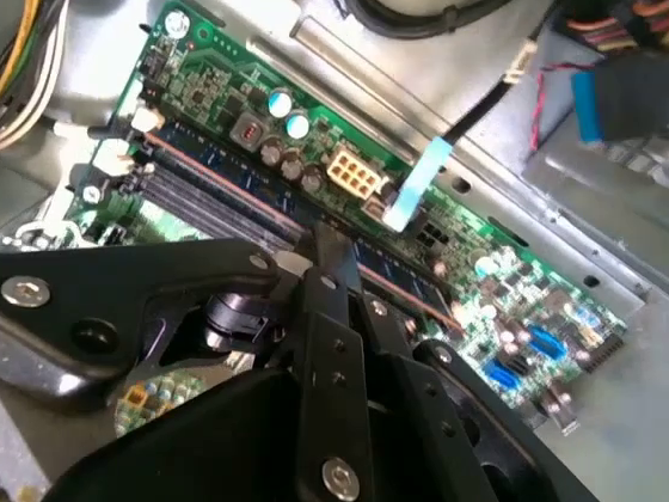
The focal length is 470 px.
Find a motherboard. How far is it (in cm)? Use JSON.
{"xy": [234, 152], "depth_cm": 17.8}
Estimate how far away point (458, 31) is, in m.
0.178
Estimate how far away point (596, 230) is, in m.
0.151
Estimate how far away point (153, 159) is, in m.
0.176
